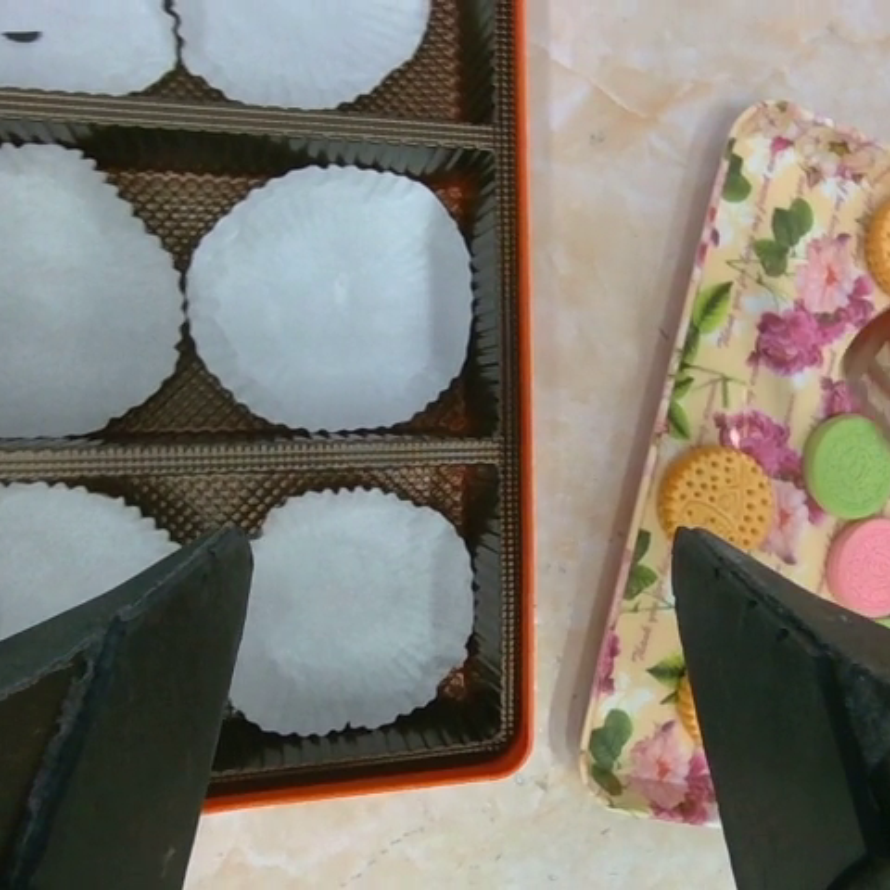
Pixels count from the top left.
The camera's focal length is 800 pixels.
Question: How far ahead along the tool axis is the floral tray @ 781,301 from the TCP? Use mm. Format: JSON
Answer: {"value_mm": 187}

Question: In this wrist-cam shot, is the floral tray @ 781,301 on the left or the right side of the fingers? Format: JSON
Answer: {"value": "right"}

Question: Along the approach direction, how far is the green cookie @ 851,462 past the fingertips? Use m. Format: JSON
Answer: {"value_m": 0.135}

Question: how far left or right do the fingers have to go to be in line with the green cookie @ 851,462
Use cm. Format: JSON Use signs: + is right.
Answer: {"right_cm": 16.9}

